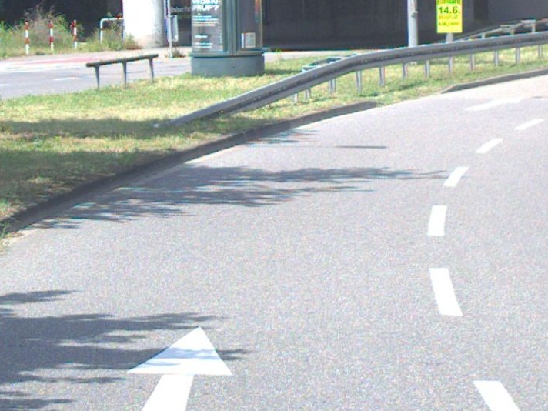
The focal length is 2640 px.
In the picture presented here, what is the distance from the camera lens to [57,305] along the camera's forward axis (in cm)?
1556

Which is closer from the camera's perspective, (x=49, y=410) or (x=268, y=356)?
(x=49, y=410)

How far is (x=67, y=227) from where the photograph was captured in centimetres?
2126

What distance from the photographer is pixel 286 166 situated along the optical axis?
1190 inches

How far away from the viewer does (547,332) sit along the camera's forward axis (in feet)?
48.4

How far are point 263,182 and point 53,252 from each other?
8799 mm

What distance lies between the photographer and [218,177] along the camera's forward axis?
28.0 metres

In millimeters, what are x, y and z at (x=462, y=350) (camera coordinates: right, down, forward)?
(977, 749, 13810)

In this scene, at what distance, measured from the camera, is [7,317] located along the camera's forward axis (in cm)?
1496

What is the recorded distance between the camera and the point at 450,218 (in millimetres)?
23104

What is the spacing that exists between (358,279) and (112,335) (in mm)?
3856

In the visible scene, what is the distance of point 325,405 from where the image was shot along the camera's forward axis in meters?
11.5

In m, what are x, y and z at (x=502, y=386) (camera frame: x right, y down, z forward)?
(1.07, 0.84, 12.45)

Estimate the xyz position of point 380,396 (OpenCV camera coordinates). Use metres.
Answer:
(0.48, 0.86, 11.98)

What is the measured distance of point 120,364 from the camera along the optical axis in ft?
42.8

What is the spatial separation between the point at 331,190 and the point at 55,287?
394 inches

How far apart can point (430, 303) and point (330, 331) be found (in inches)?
71.5

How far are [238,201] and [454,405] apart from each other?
12944mm

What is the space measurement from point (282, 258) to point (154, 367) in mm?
6039
